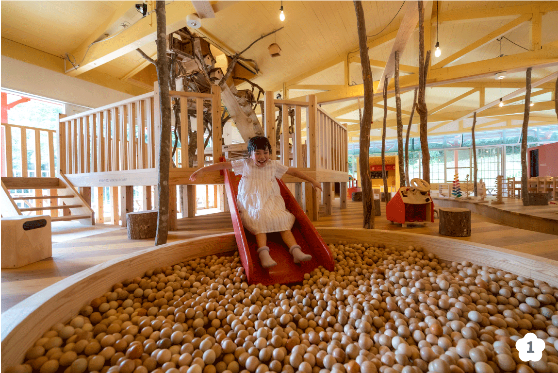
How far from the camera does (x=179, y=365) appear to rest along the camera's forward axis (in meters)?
0.80

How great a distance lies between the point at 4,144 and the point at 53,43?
1665mm

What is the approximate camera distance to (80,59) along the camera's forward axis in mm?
4047

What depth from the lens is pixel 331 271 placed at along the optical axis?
1.46 meters

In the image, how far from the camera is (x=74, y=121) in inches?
137

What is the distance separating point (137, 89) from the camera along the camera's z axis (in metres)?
5.50

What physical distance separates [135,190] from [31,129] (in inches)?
179

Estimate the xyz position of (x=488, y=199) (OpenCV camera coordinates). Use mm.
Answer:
(4247, 271, 5246)

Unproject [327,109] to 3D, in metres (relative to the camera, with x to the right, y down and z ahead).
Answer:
(1.71, -2.69, 9.05)

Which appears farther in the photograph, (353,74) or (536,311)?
(353,74)

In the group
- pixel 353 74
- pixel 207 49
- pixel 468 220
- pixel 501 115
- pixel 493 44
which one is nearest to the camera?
pixel 468 220

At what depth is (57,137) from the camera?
361 centimetres

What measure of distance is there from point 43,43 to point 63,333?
16.0 feet

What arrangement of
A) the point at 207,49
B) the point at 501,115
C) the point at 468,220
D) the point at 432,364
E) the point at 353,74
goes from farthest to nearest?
the point at 501,115 > the point at 353,74 > the point at 207,49 > the point at 468,220 > the point at 432,364

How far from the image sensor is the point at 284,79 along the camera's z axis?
21.2 feet

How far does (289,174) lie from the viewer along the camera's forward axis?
89.1 inches

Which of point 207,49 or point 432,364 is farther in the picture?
point 207,49

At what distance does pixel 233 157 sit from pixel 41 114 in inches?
139

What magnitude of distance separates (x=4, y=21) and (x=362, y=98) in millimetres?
6992

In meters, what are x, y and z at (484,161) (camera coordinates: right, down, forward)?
(9.37, -1.14, 11.79)

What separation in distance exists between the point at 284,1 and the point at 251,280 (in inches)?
178

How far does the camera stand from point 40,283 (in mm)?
1064

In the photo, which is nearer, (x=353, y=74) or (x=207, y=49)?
(x=207, y=49)
